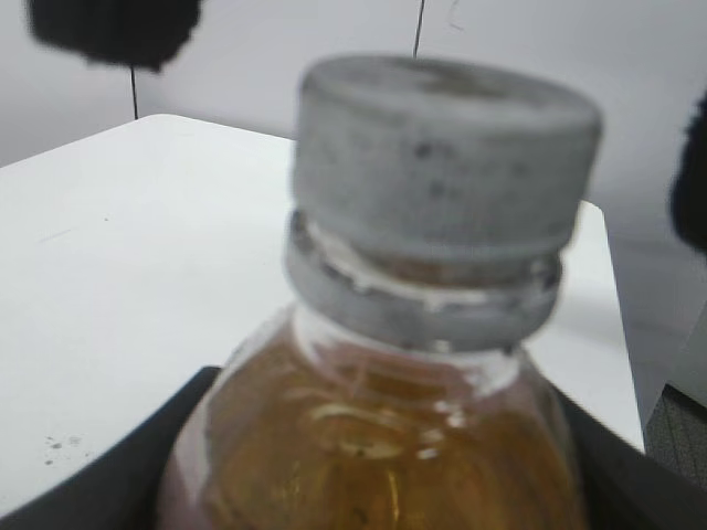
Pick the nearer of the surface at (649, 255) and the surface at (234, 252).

the surface at (234, 252)

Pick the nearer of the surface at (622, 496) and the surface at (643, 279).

the surface at (622, 496)

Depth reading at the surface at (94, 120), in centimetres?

around 66.5 centimeters

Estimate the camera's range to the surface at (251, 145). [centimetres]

around 61.0 centimeters

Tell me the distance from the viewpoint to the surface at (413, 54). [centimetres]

around 58.5 centimeters

